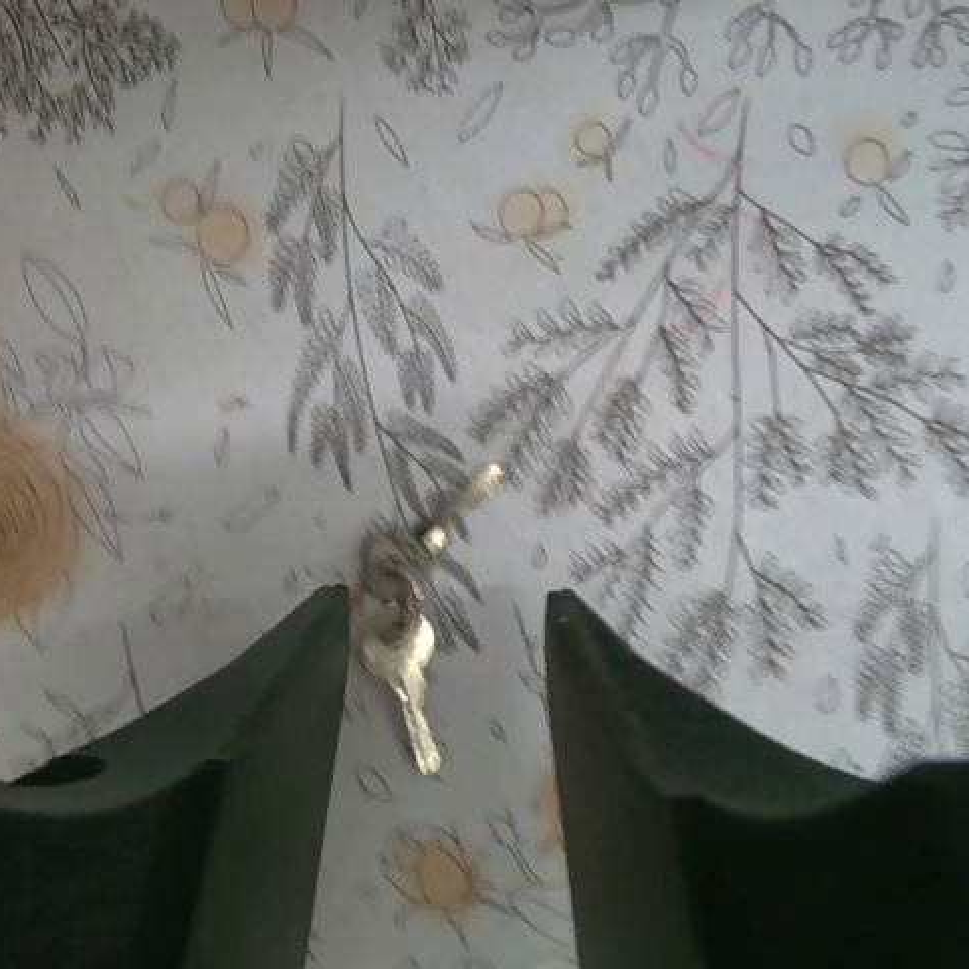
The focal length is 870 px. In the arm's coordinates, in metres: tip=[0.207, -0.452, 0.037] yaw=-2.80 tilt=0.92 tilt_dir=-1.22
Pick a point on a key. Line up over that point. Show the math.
Key: at (400, 644)
Spot straight below the gripper: (451, 593)
Gap right in the image ≈ -0.010 m
Gap up in the image ≈ -0.010 m
Image right, in the arm's axes = (cos(yaw), sin(yaw)) = (cos(-2.80), sin(-2.80)) = (-0.942, -0.335)
Image up, in the arm's axes = (-sin(yaw), cos(yaw)) = (0.335, -0.942)
Move = gap right × image right + gap up × image up = -0.010 × (-0.942, -0.335) + (-0.010) × (0.335, -0.942) = (0.006, 0.013) m
Goal = tip + move = (0.207, -0.452) + (0.006, 0.013) = (0.213, -0.439) m
Length of the move = √(0.006² + 0.013²) = 0.014 m
Lined up before the move (within 0.02 m)? 0.014 < 0.02, so yes
